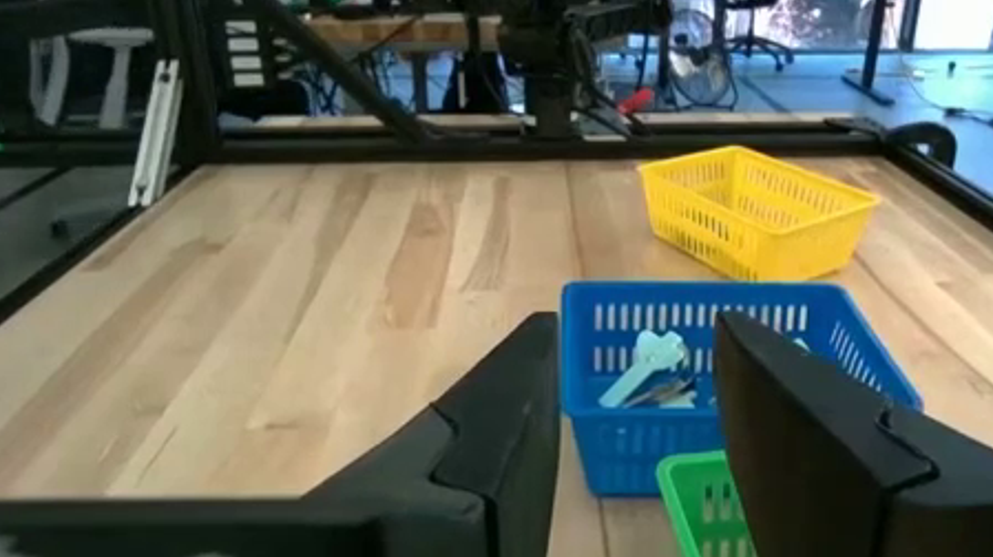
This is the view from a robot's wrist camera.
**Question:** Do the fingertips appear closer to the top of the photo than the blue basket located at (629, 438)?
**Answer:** yes

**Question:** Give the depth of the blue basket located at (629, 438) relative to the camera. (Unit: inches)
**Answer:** about 12.0 inches

